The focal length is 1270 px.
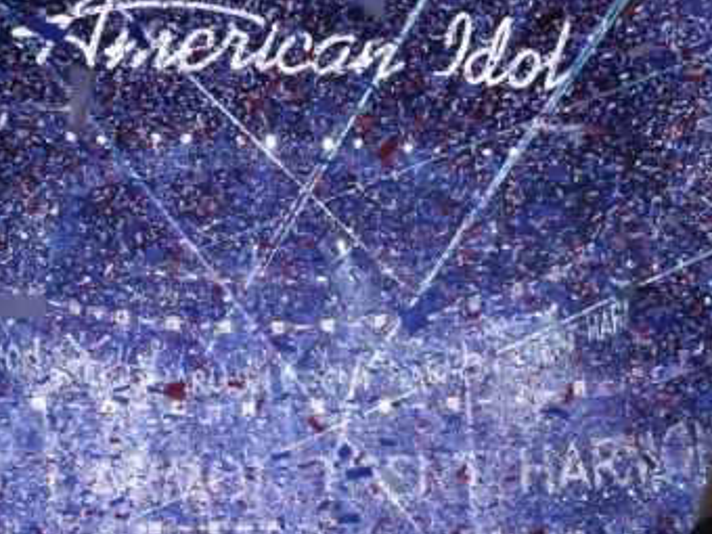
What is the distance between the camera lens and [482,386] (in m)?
24.2

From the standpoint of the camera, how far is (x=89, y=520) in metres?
20.4

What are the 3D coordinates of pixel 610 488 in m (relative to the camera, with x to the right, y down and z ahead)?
(4.30, 3.76, 21.55)

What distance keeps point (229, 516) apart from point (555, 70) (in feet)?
29.5

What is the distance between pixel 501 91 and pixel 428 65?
130cm

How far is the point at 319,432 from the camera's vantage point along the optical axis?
22.4 meters

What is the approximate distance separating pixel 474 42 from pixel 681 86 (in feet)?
14.1

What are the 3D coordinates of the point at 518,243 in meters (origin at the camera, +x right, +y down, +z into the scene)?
(3.05, -0.43, 24.10)

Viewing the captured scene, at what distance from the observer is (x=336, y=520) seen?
20.1 m

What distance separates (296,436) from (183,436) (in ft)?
7.07

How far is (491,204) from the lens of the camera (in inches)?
901

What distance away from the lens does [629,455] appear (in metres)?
22.6

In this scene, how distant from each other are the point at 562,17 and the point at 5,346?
418 inches

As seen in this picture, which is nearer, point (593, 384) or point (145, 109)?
point (145, 109)

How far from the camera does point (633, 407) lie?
2288 centimetres

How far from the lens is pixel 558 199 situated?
77.8ft

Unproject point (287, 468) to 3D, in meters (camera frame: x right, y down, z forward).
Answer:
(-1.18, 3.49, 21.92)

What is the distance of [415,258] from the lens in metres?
22.7

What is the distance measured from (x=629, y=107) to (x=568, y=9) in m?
2.95
